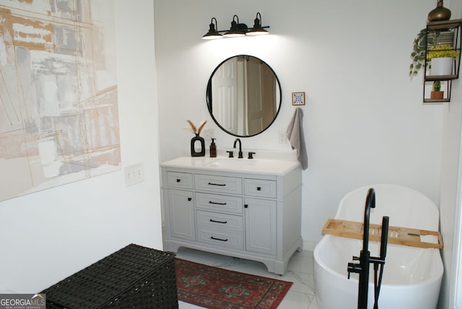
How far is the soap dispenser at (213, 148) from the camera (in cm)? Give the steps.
Edge pixels: (213, 138), (213, 157)
Actual size ≈ 20.1 cm
Size in pixels = 157 − 138 = 19 px
Focal length ≈ 380 px
Depth = focal length × actual size ÷ size in pixels = 380 × 20.1 ÷ 19 = 402.0 cm
